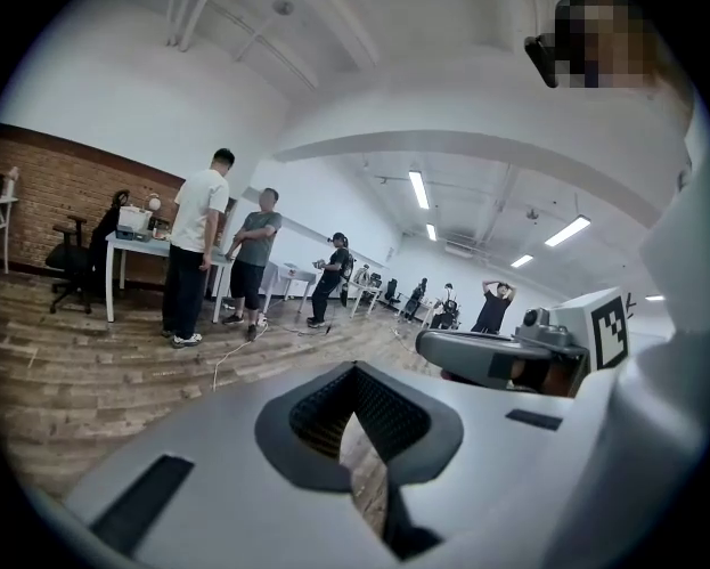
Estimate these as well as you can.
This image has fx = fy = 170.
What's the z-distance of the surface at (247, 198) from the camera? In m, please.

1.89 m.

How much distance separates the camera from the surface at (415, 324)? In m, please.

5.48 m.

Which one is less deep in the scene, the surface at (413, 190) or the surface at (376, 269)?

The surface at (413, 190).

